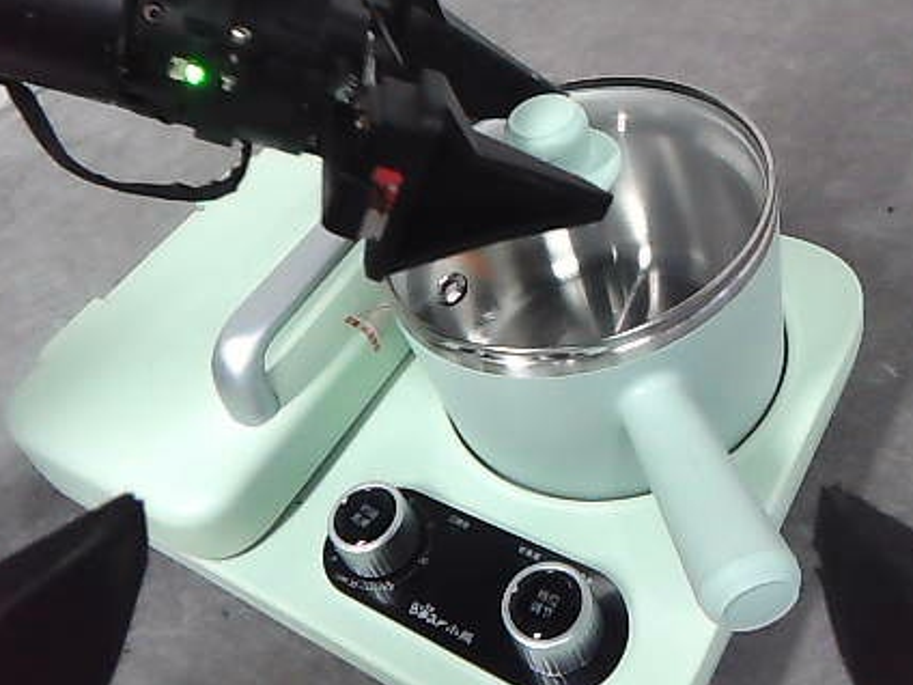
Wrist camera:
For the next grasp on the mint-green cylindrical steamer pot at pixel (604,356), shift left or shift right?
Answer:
right
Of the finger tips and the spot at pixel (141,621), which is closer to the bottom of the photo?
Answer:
the spot at pixel (141,621)
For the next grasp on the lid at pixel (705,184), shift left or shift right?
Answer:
right
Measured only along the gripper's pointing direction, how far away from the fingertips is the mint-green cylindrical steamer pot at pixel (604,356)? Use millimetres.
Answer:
194
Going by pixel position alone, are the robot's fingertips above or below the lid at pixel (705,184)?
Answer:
below
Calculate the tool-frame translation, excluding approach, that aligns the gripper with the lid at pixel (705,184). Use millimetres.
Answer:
right by 92 / down by 31
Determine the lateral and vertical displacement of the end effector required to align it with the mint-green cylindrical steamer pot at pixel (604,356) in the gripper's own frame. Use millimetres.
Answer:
right by 42 / down by 68
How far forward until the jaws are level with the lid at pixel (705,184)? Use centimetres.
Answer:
28.1
